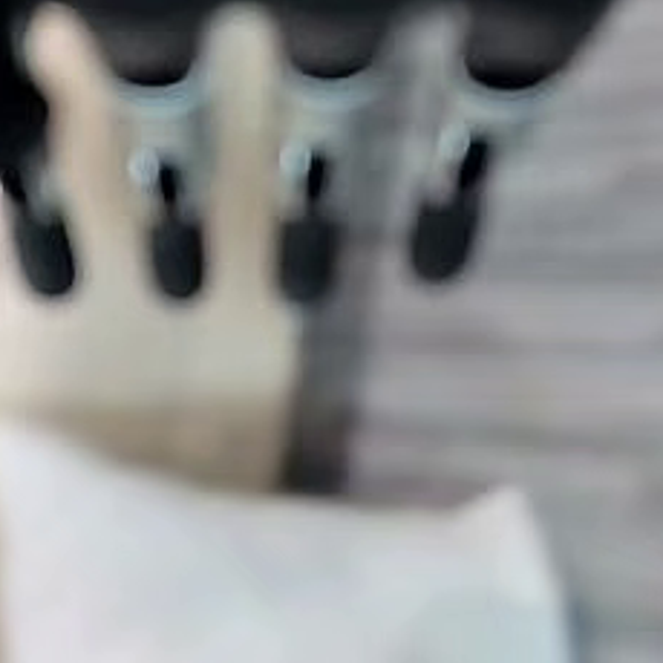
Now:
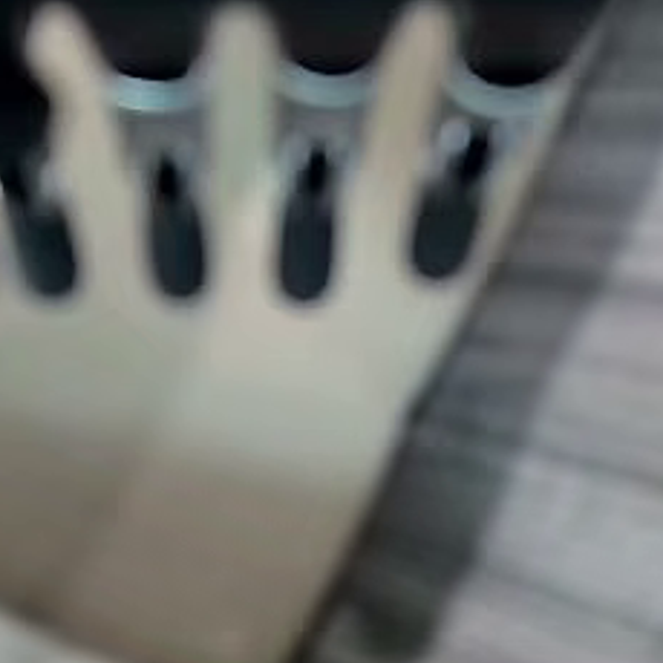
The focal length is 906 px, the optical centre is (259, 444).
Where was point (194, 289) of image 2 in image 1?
on the gripper
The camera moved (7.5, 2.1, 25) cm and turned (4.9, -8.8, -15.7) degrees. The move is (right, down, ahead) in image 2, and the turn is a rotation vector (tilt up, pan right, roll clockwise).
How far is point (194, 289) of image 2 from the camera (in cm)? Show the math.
Same point in image 1: it moves with the camera, so can't triangulate
Depth by eye ~ 18.4 cm
